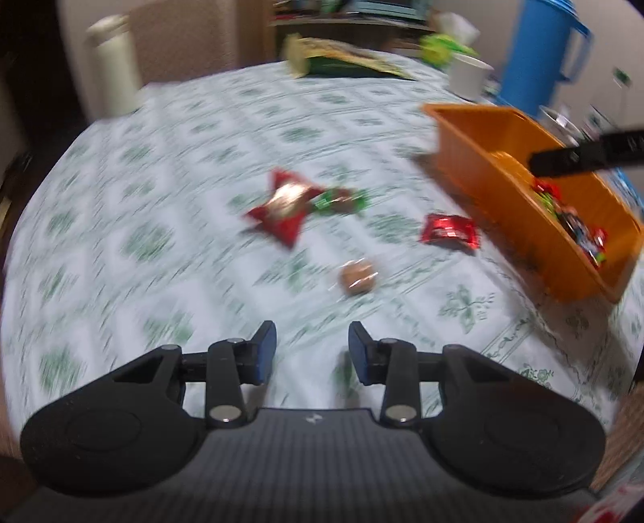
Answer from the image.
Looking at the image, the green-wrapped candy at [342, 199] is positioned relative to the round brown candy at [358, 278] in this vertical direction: up.
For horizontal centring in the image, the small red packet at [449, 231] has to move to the left.
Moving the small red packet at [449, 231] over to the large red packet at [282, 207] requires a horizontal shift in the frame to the left.
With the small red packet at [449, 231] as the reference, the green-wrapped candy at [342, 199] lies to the left in the picture.
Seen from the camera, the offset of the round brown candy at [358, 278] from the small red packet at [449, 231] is 8.2 cm left, 3.5 cm down and 2.5 cm back.
